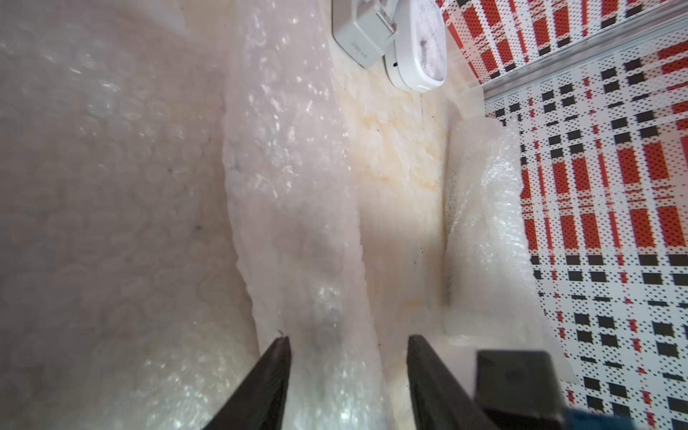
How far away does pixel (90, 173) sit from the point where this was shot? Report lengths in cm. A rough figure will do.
10 cm

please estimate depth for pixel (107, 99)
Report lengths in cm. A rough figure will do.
11 cm

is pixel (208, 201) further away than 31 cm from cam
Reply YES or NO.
NO

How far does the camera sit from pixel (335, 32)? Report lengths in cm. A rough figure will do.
22 cm

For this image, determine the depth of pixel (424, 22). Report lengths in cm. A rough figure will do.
28 cm

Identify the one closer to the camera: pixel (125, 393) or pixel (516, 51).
pixel (125, 393)

